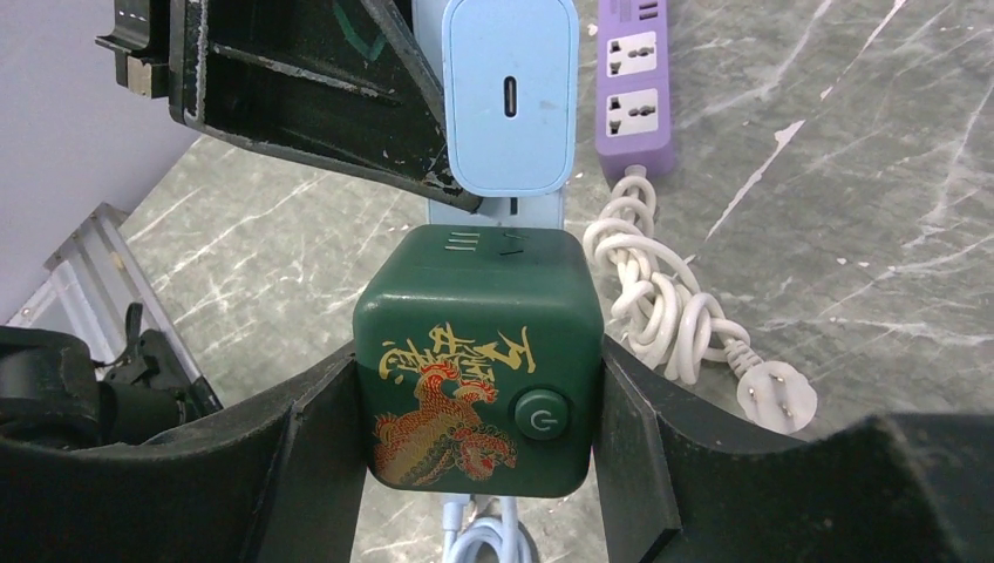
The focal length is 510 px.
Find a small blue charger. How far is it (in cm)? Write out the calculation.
Position in the image: (509, 38)
Opposite edges: (446, 98), (576, 98)
Span in pixels = 576 - 446 = 130 px
Real span ≈ 2.8 cm
Depth = focal length × real span / span in pixels = 510 × 2.8 / 130 = 11.0 cm
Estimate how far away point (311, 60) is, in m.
0.14
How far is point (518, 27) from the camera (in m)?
0.10
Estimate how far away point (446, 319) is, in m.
0.11
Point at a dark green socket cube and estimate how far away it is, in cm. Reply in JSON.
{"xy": [477, 321], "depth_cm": 10.8}
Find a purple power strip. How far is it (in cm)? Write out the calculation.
Position in the image: (633, 120)
Opposite edges: (597, 90), (668, 86)
Span in pixels = √((668 - 597)² + (90 - 86)²) = 71 px
Real span ≈ 4.8 cm
Depth = focal length × real span / span in pixels = 510 × 4.8 / 71 = 34.5 cm
